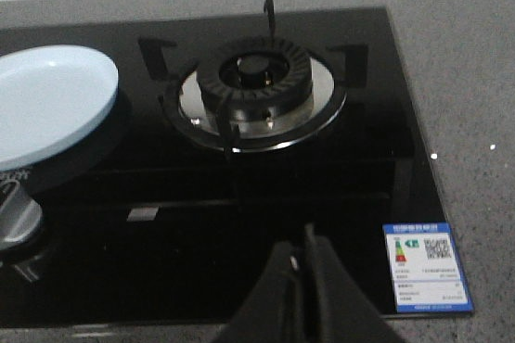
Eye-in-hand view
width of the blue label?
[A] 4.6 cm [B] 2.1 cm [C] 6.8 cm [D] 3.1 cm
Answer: [A]
